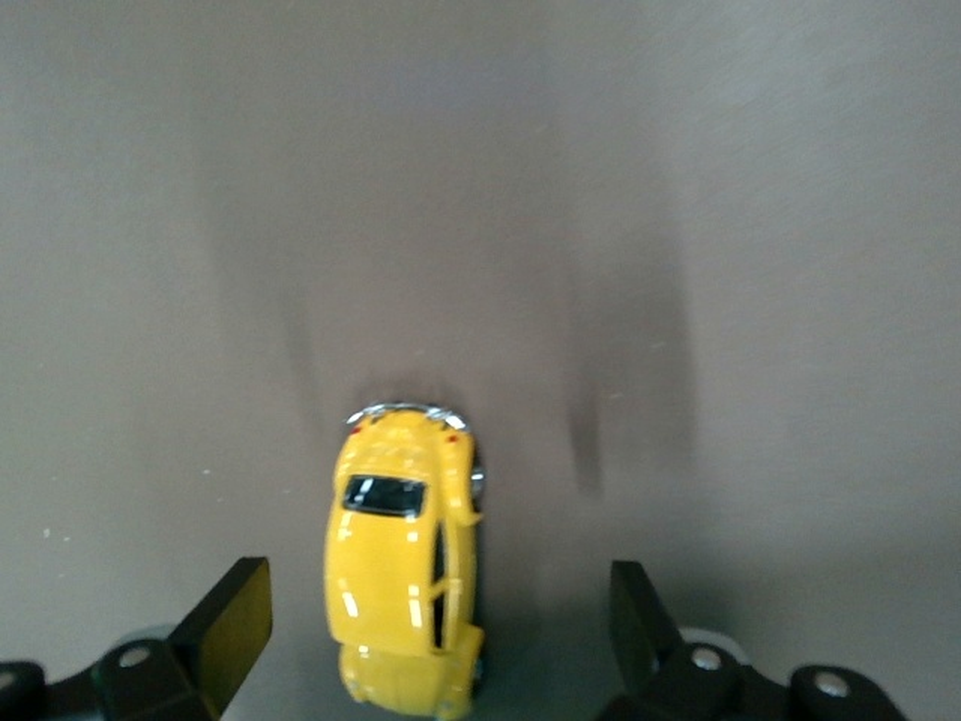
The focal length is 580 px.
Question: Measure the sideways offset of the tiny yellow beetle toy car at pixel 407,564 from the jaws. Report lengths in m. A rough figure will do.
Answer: left by 0.01 m

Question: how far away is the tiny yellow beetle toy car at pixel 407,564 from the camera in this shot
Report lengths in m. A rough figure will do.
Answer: around 0.17 m

